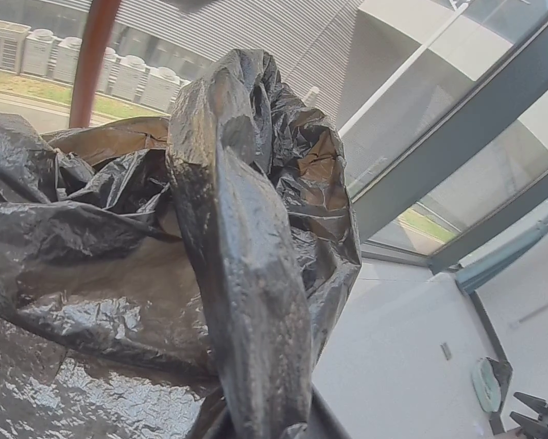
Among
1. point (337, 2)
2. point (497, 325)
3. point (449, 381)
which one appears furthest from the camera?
point (497, 325)

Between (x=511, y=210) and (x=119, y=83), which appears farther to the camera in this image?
(x=511, y=210)

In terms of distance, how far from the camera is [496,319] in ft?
7.087

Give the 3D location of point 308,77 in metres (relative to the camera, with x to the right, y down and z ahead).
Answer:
(0.089, -0.360, 0.638)

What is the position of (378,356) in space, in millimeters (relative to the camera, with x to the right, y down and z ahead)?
(451, 576, 1012)

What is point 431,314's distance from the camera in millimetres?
1582

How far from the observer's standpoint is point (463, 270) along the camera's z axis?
7.934 feet

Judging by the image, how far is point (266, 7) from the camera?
0.489 m

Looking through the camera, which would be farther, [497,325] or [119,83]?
[497,325]

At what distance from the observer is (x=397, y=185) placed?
95.3 centimetres

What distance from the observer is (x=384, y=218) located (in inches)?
38.50

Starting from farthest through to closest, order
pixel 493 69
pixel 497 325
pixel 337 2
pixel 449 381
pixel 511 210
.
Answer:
pixel 497 325 > pixel 511 210 > pixel 449 381 > pixel 493 69 > pixel 337 2

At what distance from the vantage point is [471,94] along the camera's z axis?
76.0 centimetres

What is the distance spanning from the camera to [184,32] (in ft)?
1.593

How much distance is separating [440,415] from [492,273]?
6.049 ft

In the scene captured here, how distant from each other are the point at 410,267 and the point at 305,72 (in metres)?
1.659

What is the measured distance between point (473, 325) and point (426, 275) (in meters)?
0.845

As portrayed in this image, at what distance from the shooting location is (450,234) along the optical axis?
1.807 metres

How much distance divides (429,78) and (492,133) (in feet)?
0.938

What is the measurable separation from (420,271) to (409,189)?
128.8 centimetres

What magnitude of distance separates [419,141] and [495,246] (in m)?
2.182

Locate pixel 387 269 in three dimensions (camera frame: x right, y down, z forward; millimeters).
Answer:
(693, 296, 1548)

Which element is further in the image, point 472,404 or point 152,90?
point 472,404
